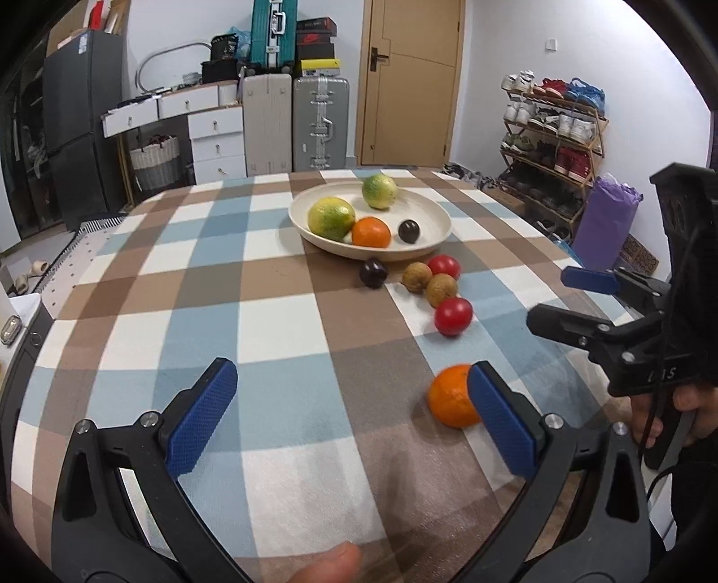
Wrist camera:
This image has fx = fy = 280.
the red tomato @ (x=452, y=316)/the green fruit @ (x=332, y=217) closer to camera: the red tomato
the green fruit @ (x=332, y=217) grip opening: 1.8 inches
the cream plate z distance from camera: 13.7 inches
